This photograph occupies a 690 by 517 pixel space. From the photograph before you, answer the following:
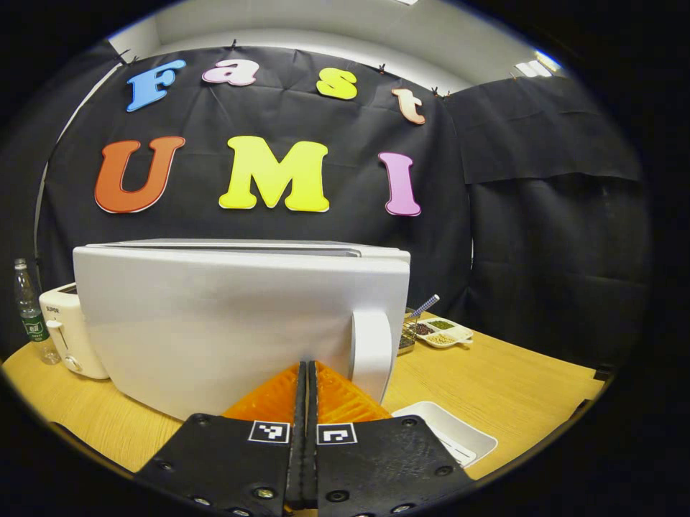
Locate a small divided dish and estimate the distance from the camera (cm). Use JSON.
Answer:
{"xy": [443, 332], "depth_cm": 51.5}

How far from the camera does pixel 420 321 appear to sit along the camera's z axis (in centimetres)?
58.9

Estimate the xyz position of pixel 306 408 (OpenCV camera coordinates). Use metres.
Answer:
(-0.015, 0.078, 0.083)

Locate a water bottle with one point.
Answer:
(29, 316)

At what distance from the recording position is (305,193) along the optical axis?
67.8 centimetres

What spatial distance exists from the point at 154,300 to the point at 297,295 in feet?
0.316

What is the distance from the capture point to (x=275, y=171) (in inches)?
25.10

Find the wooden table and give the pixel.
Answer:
(507, 381)

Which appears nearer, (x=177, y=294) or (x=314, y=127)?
(x=177, y=294)

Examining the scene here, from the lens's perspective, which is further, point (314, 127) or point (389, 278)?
point (314, 127)

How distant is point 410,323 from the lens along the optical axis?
0.453 m

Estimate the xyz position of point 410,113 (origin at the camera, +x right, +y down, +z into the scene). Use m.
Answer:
(0.338, -0.773, 0.858)

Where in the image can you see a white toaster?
(65, 331)

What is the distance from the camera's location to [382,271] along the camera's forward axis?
13.8 centimetres

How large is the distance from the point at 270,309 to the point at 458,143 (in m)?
1.262

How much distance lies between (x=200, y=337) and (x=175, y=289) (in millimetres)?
38

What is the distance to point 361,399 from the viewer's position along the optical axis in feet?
0.303

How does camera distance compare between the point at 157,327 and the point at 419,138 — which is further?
the point at 419,138

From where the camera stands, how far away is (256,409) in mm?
77

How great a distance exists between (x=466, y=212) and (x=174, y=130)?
1.221m

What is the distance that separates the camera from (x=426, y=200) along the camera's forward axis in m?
0.863

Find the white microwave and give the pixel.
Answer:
(233, 247)

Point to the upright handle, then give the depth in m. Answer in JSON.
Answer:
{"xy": [370, 345], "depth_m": 0.120}
